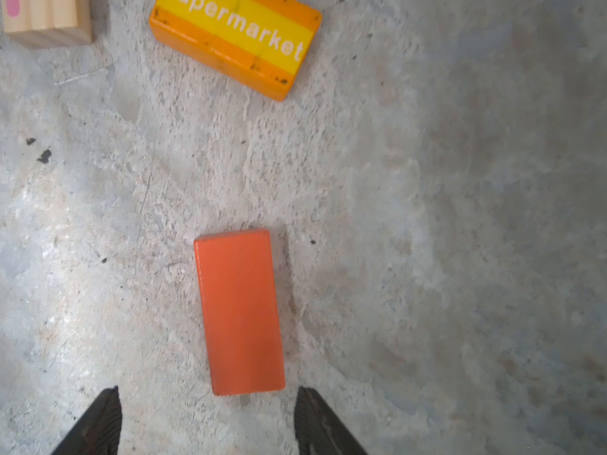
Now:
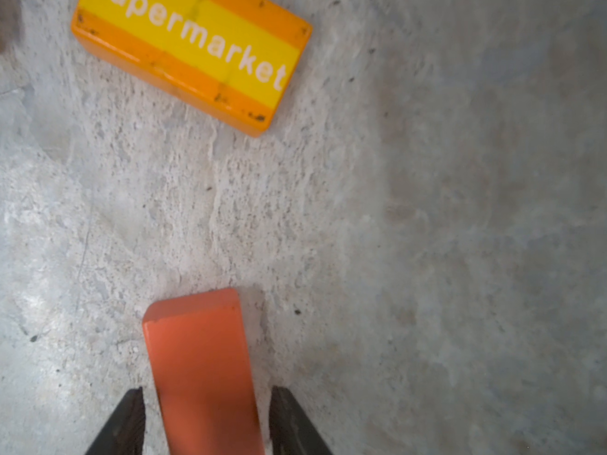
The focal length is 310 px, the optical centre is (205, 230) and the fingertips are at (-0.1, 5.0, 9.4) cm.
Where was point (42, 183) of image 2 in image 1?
[117, 138]
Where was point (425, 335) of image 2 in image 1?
[419, 263]
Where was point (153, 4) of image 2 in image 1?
[208, 2]
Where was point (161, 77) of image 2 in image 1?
[211, 54]
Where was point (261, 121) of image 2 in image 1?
[284, 84]
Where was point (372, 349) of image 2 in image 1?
[375, 274]
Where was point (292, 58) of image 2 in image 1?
[307, 38]
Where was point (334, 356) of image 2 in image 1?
[343, 280]
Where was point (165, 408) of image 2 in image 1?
[206, 320]
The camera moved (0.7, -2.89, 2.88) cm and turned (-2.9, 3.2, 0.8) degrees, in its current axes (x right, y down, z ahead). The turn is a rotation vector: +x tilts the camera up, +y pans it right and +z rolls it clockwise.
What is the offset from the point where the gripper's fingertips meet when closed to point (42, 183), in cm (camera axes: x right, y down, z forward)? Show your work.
Match in image 1: (117, 138)
Lens distortion: small, but non-square pixels can throw off triangulation
Depth by eye ≈ 10.0 cm
Right of the camera = (x − centre x) × depth / focal length = (42 − 205) × 10.0 / 310 = -5.3 cm
Down from the camera = (y − centre y) × depth / focal length = (183 − 230) × 10.0 / 310 = -1.5 cm
Offset = (right, down, depth) − fingertips = (-5.3, -1.5, 10.0) − (-0.1, 5.0, 9.4) = (-5.2, -6.5, 0.6) cm
Between the fingers? no
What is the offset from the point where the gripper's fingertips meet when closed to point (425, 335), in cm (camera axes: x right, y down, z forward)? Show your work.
Match in image 1: (419, 263)
Lens distortion: small
Corrected for the turn = (419, 263) rotated by (2.9, -3.2, -0.8) degrees = (394, 244)
Shift in y = 244 − 335 = -91 px
Pixels from centre = 244 − 230 = 14 px
Depth = (focal length × move down − pixels from centre × move ahead) / shift = (310 × (-2.89) − 14 × 2.88) / (-91) = (-895.9 − 40.32) / (-91) = -936.22 / (-91) = 10.3 cm
Right of the camera ≈ 7.3 cm
Down from the camera ≈ 3.2 cm
Offset = (right, down, depth) − fingertips = (7.3, 3.2, 10.3) − (-0.1, 5.0, 9.4) = (7.4, -1.8, 0.9) cm
Between the fingers? no
